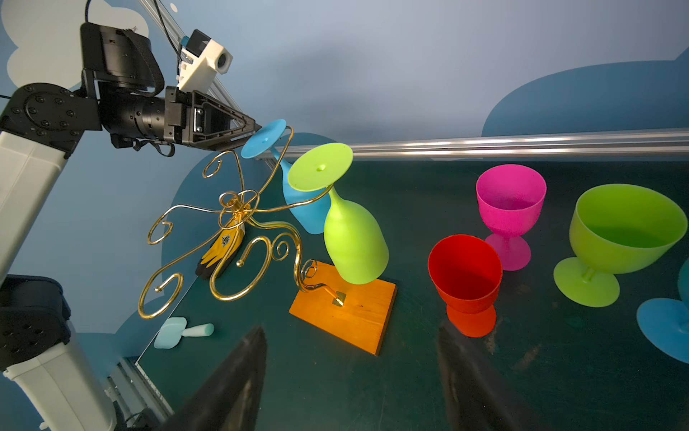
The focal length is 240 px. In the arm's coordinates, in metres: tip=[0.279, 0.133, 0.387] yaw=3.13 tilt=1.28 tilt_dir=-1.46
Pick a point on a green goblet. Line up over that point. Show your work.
Green goblet: pixel (628, 225)
Spot straight below the gripper: (445, 422)
Error right in the image: about 0.277 m
Error up in the image: about 0.155 m
Image right, in the arm's axes = (cos(yaw), sin(yaw)) = (cos(3.13), sin(3.13)) = (-1.000, 0.012)
Image up, in the arm's axes = (-sin(yaw), cos(yaw)) = (-0.012, -1.000)
Move = error right * image right + error up * image up = 0.277 * (-1.000, 0.012) + 0.155 * (-0.012, -1.000) = (-0.279, -0.152) m
Goal = tip + move = (0.279, 0.133) + (-0.279, -0.152) = (0.000, -0.019) m
Distance to move = sqrt((-0.279)^2 + (-0.152)^2) = 0.318 m
Already lined up (within 0.02 m)? 0.318 >= 0.02, so no
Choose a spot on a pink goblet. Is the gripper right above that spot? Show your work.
Pink goblet: pixel (510, 186)
Spot straight below the gripper: (445, 422)
Error right in the image: about 0.184 m
Error up in the image: about 0.248 m
Image right, in the arm's axes = (cos(yaw), sin(yaw)) = (cos(3.13), sin(3.13)) = (-1.000, 0.012)
Image up, in the arm's axes = (-sin(yaw), cos(yaw)) = (-0.012, -1.000)
Move = error right * image right + error up * image up = 0.184 * (-1.000, 0.012) + 0.248 * (-0.012, -1.000) = (-0.187, -0.246) m
Goal = tip + move = (0.279, 0.133) + (-0.187, -0.246) = (0.092, -0.113) m
Distance to move = sqrt((-0.187)^2 + (-0.246)^2) = 0.309 m
Lined up (within 0.02 m)? 0.309 >= 0.02, so no
